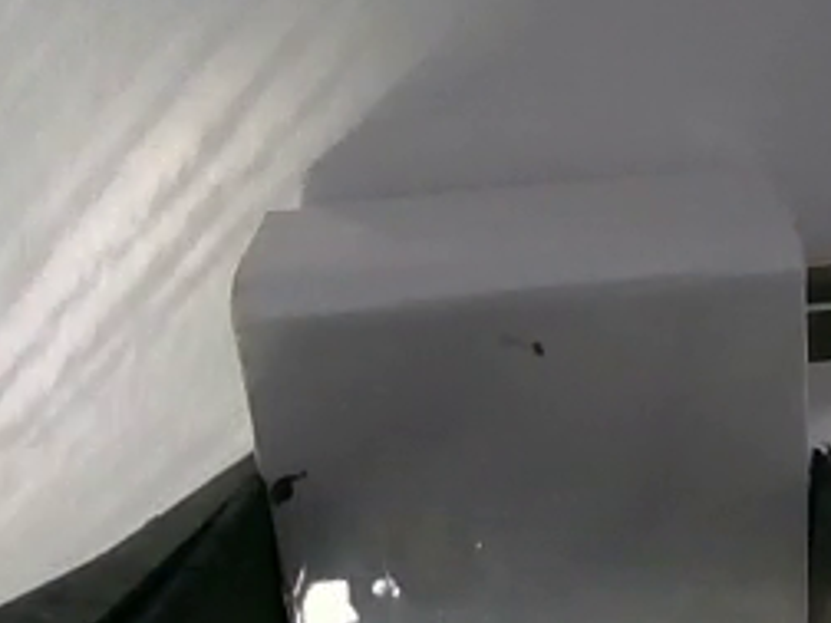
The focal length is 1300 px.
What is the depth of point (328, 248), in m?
0.129
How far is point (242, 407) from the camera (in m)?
0.161
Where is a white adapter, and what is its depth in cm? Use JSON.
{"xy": [529, 393], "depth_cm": 12.3}
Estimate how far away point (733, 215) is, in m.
0.129
